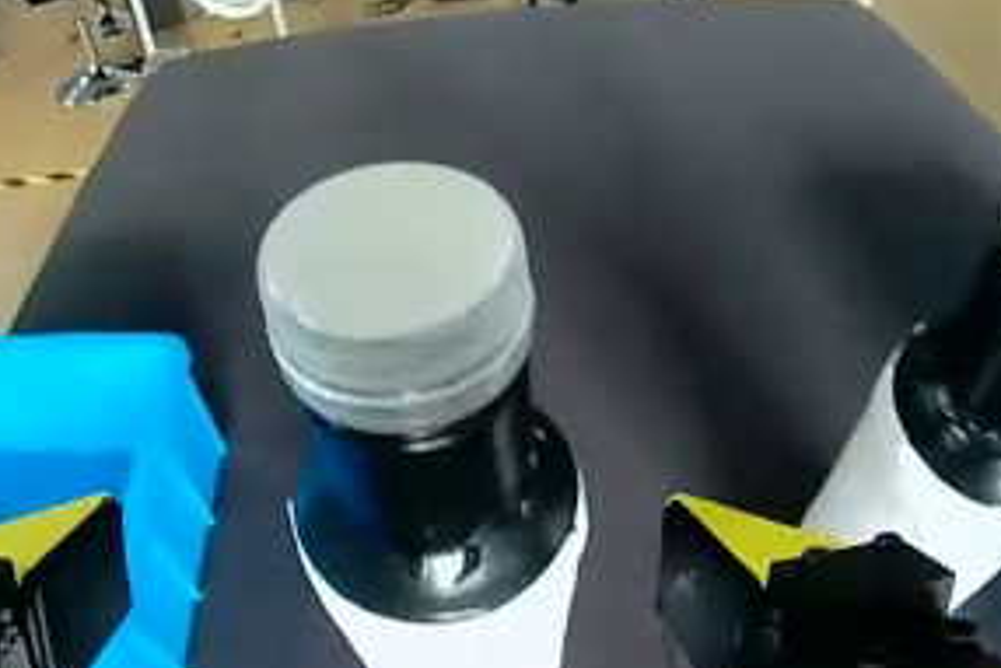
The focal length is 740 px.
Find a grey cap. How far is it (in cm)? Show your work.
Pixel: (390, 271)
Endpoints: (267, 320), (530, 280)
Size in the image = sqrt((530 - 267)^2 + (320 - 280)^2) = 266 px
Physical size ≈ 3.6 cm
Depth = focal length * physical size / size in the image = 740 * 3.6 / 266 = 10.0 cm
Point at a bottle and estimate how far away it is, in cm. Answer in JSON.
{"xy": [960, 463], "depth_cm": 12.8}
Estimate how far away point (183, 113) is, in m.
0.551
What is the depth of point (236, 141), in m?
0.509
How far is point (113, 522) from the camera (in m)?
0.103
